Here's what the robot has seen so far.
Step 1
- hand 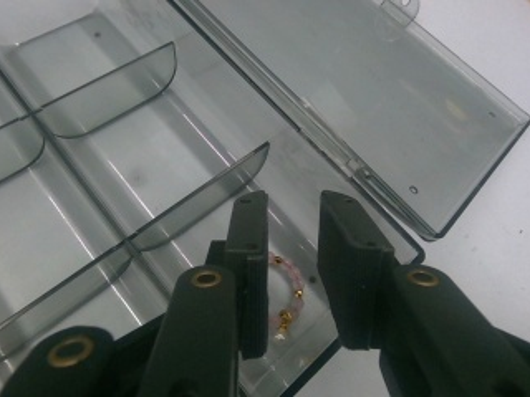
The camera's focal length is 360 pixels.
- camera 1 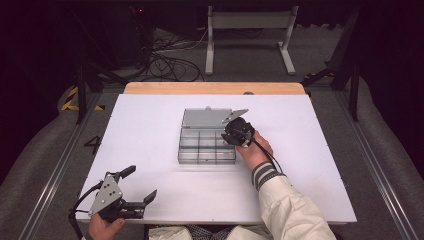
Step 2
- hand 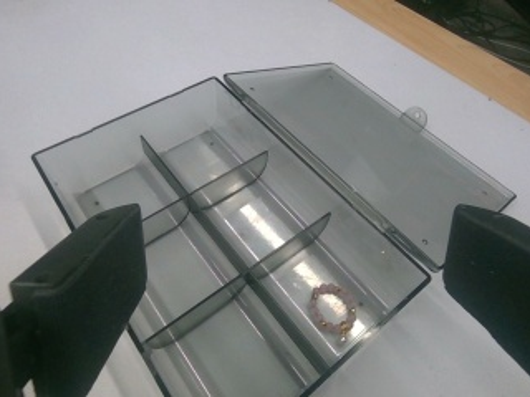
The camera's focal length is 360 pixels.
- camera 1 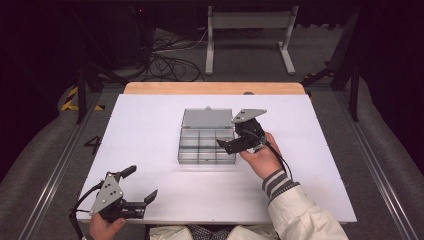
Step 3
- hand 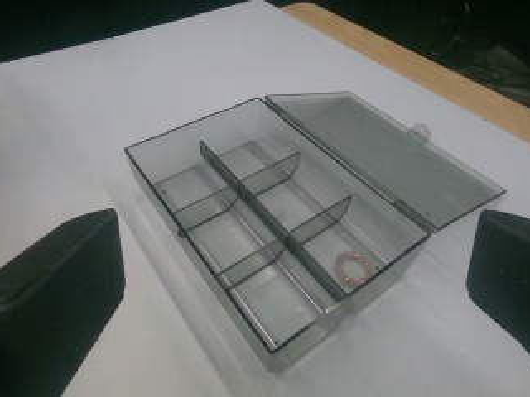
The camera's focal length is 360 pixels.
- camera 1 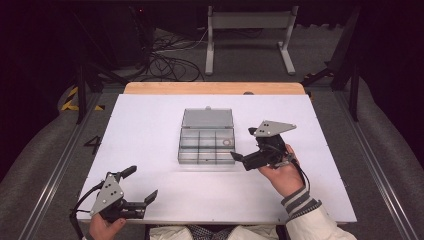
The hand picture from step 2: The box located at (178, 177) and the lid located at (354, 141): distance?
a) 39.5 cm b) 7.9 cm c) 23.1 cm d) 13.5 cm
d) 13.5 cm
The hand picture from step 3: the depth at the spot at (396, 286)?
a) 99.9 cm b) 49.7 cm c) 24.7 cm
c) 24.7 cm
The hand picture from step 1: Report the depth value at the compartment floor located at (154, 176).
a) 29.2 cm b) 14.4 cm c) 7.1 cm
b) 14.4 cm
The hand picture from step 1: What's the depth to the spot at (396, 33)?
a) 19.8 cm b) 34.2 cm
a) 19.8 cm
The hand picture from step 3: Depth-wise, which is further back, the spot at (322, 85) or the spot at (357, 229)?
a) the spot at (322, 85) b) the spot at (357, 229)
a) the spot at (322, 85)
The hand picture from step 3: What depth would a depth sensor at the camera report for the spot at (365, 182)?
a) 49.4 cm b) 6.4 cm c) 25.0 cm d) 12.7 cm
c) 25.0 cm
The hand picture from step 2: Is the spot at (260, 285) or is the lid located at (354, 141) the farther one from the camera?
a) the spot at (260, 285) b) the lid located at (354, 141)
b) the lid located at (354, 141)
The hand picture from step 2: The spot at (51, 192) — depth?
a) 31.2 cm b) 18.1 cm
b) 18.1 cm
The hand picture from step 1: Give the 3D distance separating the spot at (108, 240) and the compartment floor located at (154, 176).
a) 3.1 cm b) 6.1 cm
a) 3.1 cm
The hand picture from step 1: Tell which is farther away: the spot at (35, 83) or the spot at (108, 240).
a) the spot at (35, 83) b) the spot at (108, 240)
a) the spot at (35, 83)
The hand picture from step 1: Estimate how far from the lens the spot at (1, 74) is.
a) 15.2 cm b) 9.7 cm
a) 15.2 cm
